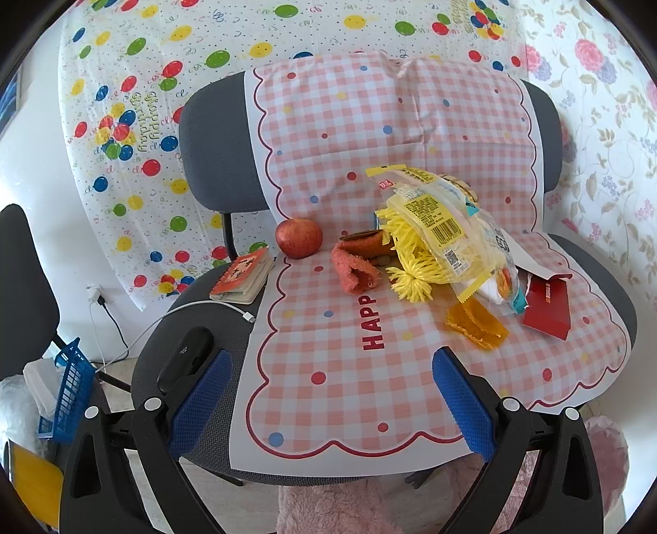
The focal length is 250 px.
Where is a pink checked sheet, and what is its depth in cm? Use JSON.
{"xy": [338, 394], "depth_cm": 22.7}
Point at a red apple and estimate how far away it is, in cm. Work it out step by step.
Pixel: (297, 236)
Edge pixels: (275, 238), (322, 238)
Apparent size = 322 - 275 = 47 px
Real size ~ 8.0 cm
Depth = focal length * real size / apparent size = 250 * 8.0 / 47 = 42.6 cm
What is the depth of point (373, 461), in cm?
17.4
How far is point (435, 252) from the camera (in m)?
0.238
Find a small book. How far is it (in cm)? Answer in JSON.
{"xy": [242, 280], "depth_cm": 34.6}
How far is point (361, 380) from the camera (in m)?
0.235
